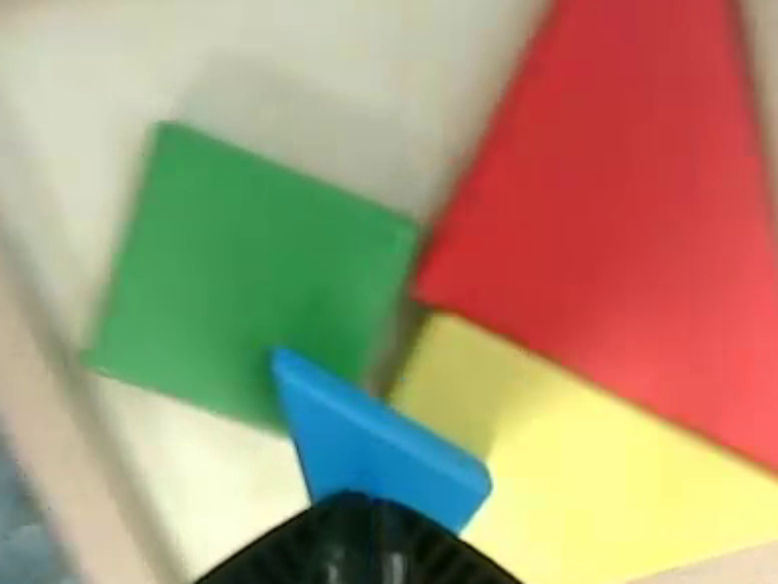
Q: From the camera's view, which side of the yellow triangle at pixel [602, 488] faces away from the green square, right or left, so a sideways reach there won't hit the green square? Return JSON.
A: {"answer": "right"}
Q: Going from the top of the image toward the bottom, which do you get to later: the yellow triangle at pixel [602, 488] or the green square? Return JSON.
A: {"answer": "the yellow triangle"}
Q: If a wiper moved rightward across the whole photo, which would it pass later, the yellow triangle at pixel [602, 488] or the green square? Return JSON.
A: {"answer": "the yellow triangle"}
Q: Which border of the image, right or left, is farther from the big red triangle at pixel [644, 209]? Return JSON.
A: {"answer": "left"}
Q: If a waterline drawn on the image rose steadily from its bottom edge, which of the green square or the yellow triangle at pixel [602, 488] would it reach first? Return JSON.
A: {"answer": "the yellow triangle"}
